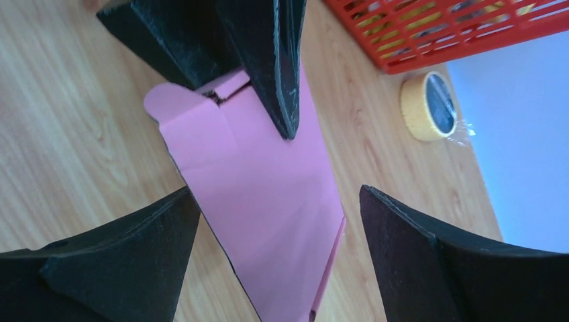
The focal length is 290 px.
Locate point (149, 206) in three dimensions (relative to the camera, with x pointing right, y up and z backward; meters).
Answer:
(-0.052, -0.019, -0.113)

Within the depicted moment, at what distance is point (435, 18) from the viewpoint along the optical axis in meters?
0.310

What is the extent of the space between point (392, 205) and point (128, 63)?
0.682ft

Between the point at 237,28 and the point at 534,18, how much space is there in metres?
0.328

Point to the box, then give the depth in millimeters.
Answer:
[268,181], 123 millimeters

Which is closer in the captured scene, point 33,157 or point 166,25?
point 166,25

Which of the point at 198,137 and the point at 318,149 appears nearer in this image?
the point at 198,137

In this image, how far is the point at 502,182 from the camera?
0.621 m

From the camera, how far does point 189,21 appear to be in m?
0.134

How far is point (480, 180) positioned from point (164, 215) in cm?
69.2

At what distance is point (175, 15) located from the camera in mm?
128

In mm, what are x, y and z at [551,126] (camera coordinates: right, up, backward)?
(501, 61, -530)

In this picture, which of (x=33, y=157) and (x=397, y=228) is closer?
(x=397, y=228)

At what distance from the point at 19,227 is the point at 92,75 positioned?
105 mm

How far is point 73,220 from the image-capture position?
0.180m

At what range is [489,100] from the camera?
581mm

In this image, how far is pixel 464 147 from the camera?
586mm

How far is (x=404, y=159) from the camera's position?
1.413 ft
